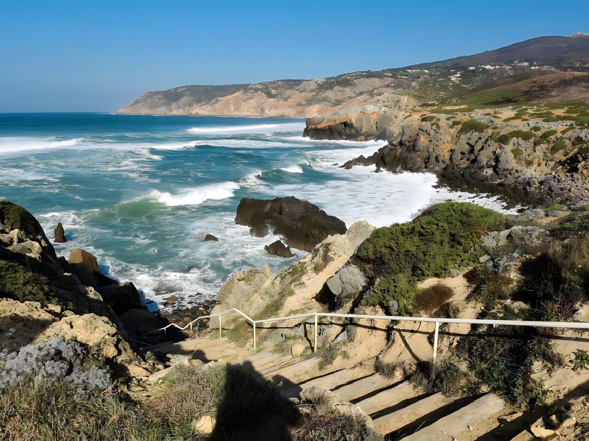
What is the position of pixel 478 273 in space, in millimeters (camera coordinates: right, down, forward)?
(3443, 1000, 7371)

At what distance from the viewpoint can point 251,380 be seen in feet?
18.1

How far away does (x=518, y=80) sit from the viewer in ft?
261

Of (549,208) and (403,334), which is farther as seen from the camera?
(549,208)

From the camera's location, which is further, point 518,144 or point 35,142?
point 35,142

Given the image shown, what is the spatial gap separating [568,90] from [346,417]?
69.7m

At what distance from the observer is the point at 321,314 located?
6.81 m

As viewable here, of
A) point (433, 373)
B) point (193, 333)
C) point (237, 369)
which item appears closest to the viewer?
point (433, 373)

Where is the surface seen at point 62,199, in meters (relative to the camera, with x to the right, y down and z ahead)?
(-16.88, -1.55, 28.20)

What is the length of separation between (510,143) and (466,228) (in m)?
27.7

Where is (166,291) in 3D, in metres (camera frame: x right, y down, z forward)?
(-5.34, 2.99, 16.25)

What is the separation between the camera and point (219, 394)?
4.98 m

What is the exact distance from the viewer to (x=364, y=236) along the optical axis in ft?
41.6

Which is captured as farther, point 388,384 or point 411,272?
point 411,272

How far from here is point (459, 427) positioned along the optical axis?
4.15m

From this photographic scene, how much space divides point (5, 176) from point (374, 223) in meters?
33.6

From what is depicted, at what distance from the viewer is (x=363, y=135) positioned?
67116 millimetres

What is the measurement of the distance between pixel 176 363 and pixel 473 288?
5.36m

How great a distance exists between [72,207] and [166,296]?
14.8m

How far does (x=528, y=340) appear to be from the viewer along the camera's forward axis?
502cm

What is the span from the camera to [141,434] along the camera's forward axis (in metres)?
4.21

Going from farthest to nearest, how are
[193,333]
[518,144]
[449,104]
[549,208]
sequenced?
[449,104]
[518,144]
[193,333]
[549,208]

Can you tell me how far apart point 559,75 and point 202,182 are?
2690 inches
